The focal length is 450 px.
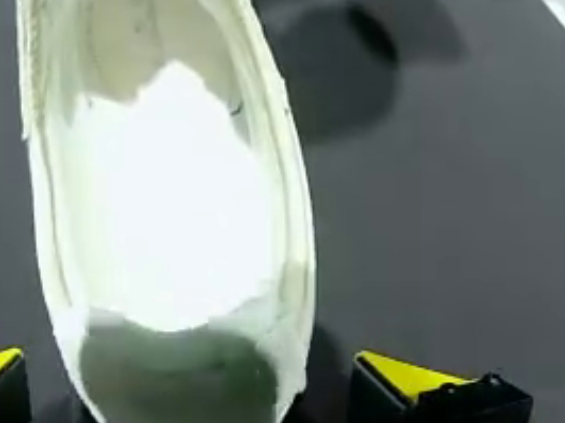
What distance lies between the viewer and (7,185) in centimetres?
19.9

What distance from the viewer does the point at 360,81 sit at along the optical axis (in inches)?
10.05

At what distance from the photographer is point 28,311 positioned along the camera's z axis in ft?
0.581

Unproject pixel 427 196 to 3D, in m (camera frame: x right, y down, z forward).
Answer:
(0.077, -0.007, 0.230)

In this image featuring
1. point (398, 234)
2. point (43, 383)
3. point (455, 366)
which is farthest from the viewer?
point (398, 234)

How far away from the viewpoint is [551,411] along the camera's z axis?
191 mm

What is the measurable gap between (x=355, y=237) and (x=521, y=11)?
27.5 cm

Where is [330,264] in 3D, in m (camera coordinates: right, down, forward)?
(0.022, 0.024, 0.207)

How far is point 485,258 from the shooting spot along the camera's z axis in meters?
0.220

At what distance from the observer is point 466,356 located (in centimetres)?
19.8

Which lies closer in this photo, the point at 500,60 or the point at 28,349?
the point at 28,349

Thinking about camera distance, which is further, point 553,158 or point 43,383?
point 553,158

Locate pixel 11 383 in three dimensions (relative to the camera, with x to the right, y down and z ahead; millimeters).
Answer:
(-63, 42, 88)

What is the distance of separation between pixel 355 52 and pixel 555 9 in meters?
0.253

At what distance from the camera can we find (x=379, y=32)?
0.908ft

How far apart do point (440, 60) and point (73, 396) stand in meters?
0.286

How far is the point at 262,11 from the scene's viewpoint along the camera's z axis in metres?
0.272

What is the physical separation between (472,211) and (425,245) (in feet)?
0.124

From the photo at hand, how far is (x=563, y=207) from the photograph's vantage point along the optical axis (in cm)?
24.3

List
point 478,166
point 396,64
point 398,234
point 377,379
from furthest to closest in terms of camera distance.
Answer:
point 396,64 > point 478,166 > point 398,234 > point 377,379

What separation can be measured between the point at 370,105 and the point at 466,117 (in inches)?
2.52

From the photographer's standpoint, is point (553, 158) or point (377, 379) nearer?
point (377, 379)
